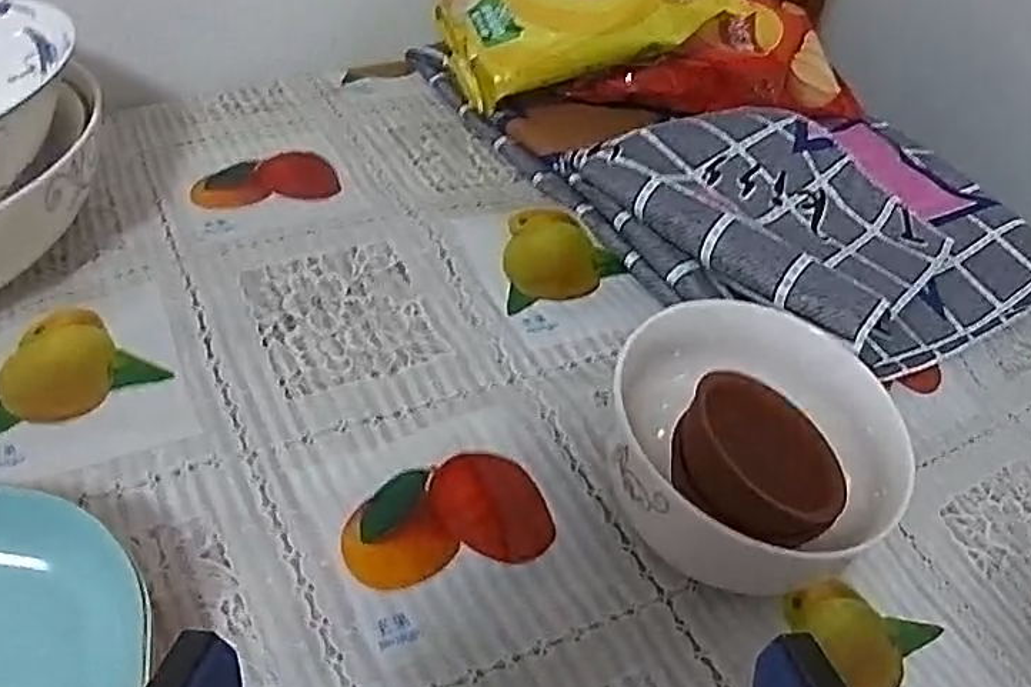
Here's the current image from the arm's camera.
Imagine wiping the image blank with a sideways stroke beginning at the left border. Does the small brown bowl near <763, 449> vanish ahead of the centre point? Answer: no
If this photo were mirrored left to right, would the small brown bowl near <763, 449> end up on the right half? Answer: no
